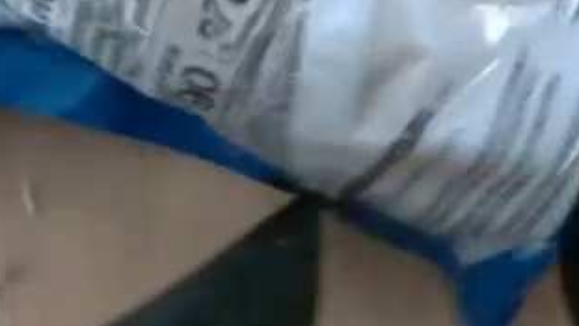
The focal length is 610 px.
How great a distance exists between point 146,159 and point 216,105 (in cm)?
4.0

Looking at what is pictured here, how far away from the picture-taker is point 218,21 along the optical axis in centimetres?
7.8

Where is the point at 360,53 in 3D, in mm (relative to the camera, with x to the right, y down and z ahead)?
(9, -13, 73)

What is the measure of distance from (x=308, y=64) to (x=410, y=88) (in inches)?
0.51

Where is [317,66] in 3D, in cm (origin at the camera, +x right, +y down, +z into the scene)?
(0.4, -1.2, 7.4)

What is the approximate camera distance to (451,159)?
0.246 feet

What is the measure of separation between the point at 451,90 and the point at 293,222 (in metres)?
0.033

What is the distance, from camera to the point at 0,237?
12.1 centimetres

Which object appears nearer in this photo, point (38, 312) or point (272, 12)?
point (272, 12)

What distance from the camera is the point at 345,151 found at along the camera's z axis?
0.079 meters

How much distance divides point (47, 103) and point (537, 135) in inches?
2.97

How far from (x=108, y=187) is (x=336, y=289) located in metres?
0.047

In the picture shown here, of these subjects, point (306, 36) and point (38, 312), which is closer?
point (306, 36)

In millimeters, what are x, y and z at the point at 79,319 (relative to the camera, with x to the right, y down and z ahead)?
(-38, 29, 120)

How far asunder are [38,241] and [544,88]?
0.095 meters

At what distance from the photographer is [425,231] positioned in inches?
3.35

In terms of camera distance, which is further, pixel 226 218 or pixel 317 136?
pixel 226 218

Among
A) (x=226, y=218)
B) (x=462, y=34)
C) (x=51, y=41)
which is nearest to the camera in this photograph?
(x=462, y=34)

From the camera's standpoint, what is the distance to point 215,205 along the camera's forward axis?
0.118m

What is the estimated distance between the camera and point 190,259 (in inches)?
4.67

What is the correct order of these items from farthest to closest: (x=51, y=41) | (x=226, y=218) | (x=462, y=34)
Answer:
(x=226, y=218) > (x=51, y=41) > (x=462, y=34)

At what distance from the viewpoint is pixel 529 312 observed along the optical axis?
113 mm

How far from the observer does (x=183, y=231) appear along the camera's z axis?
0.390 feet
